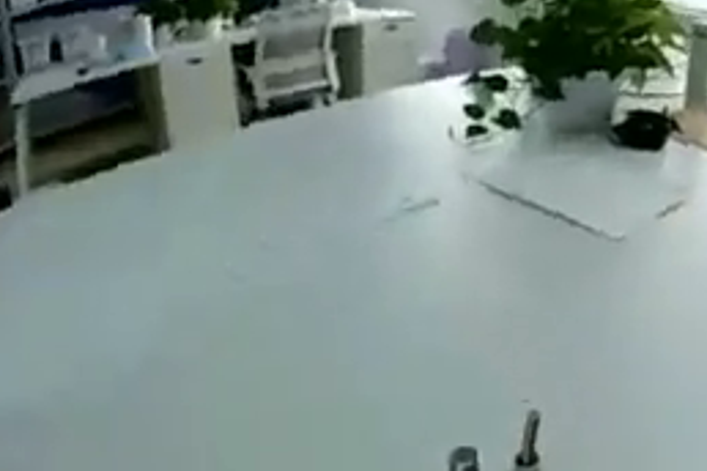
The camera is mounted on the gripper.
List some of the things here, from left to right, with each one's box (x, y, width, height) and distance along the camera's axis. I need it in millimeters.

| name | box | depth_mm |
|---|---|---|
| white office chair | [247, 8, 93, 110] | 2935 |
| white paper sheet | [466, 120, 225, 121] | 848 |

